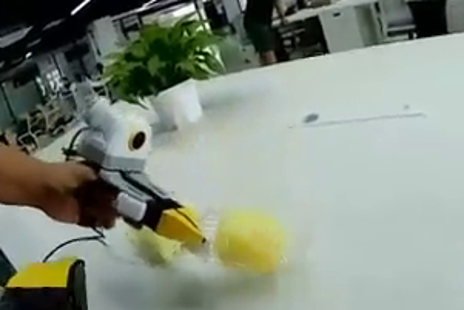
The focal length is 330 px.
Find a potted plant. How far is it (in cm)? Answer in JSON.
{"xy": [164, 59], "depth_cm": 85.7}
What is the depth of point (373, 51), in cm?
106.2
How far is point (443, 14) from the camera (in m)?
2.38
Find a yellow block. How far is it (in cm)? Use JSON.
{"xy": [248, 241], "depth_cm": 30.7}
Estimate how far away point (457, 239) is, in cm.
28.8
